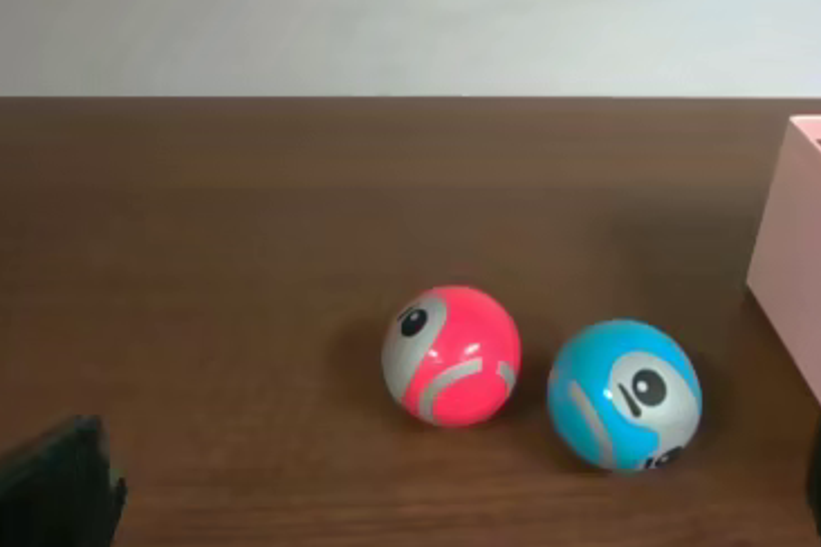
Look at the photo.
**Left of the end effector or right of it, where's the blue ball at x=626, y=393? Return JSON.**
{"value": "right"}

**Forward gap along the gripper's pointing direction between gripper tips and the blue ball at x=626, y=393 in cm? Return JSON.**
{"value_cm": 13.7}

